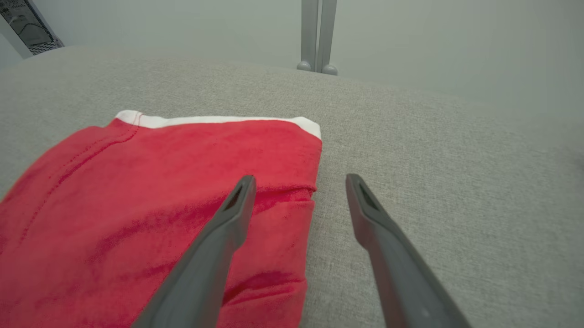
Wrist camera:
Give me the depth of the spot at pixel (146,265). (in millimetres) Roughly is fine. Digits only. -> 100
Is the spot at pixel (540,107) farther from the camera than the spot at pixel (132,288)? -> yes
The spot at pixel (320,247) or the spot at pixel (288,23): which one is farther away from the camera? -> spot at pixel (288,23)
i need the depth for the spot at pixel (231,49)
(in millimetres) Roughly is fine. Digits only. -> 637
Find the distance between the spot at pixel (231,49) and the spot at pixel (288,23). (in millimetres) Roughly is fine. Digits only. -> 189
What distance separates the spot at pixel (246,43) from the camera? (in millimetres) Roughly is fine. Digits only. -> 608
